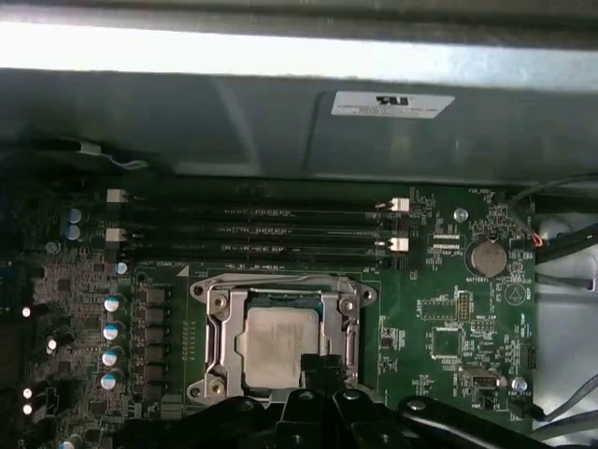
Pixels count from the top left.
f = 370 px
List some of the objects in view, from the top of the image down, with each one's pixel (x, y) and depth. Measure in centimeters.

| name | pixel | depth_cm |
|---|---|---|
| black RAM slot | [186, 200] | 20.7 |
| black cable | [514, 201] | 19.4 |
| black RAM slot | [247, 215] | 20.6 |
| black RAM slot | [319, 229] | 20.6 |
| black RAM slot | [158, 238] | 20.4 |
| black cable | [575, 241] | 21.9 |
| black RAM slot | [222, 247] | 20.5 |
| black RAM slot | [143, 253] | 20.3 |
| green motherboard | [451, 318] | 20.8 |
| silver CPU processor | [260, 327] | 19.7 |
| black cable | [580, 427] | 16.8 |

